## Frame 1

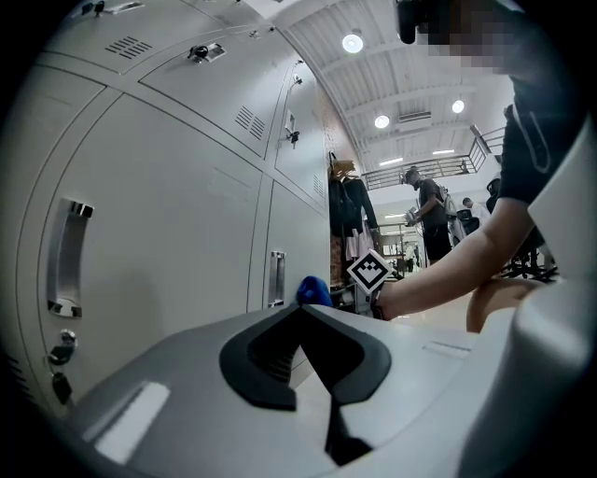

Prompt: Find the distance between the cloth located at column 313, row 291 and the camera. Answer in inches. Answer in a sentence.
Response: The cloth located at column 313, row 291 appears at a camera distance of 11.1 inches.

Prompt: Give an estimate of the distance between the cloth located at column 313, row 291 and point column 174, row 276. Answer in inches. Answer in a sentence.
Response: Measured in 3D, the distance from the cloth located at column 313, row 291 to point column 174, row 276 is 9.5 inches.

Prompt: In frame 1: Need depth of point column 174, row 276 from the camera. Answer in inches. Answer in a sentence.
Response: Relative to the camera, point column 174, row 276 sits at a depth of 4.9 inches.

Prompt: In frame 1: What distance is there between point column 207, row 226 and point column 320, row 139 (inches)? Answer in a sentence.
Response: The estimated distance from point column 320, row 139 to point column 207, row 226 is 25.4 inches.

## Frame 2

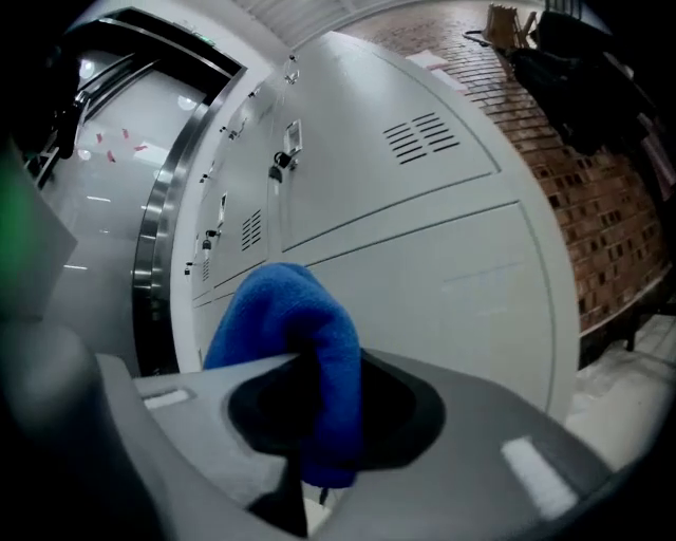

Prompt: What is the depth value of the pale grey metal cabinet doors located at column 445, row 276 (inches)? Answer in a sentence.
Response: In this image, the depth of the pale grey metal cabinet doors located at column 445, row 276 is roughly 4.4 inches.

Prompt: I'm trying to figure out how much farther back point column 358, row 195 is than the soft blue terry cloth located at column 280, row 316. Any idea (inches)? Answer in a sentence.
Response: Subtracting the depth of the soft blue terry cloth located at column 280, row 316 from that of point column 358, row 195 gives 3.7 inches.

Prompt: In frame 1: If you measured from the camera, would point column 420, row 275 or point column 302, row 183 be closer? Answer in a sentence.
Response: Of point column 420, row 275 and point column 302, row 183, the shallower in depth is point column 420, row 275.

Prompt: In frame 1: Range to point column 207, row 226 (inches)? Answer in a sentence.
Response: The z-distance from the camera to point column 207, row 226 is 6.5 inches.

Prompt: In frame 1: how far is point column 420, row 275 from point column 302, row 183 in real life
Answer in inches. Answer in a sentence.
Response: Measured in 3D, the distance from point column 302, row 183 to point column 420, row 275 is 14.0 inches.

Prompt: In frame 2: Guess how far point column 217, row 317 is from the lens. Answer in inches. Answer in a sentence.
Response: Point column 217, row 317 is at a depth of 12.7 inches.

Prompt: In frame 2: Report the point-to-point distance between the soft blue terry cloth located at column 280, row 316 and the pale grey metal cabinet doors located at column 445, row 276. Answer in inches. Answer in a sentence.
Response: The Euclidean distance from the soft blue terry cloth located at column 280, row 316 to the pale grey metal cabinet doors located at column 445, row 276 measures 4.7 inches.

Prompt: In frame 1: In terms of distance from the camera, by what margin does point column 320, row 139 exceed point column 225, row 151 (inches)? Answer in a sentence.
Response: Relative to the camera, point column 320, row 139 is deeper than point column 225, row 151 by 15.2 inches.

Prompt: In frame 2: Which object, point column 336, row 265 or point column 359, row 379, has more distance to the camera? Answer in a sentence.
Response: Between point column 336, row 265 and point column 359, row 379, the more distant from the lens is point column 336, row 265.

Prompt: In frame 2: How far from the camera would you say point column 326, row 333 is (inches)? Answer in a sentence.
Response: The depth of point column 326, row 333 is 2.7 inches.

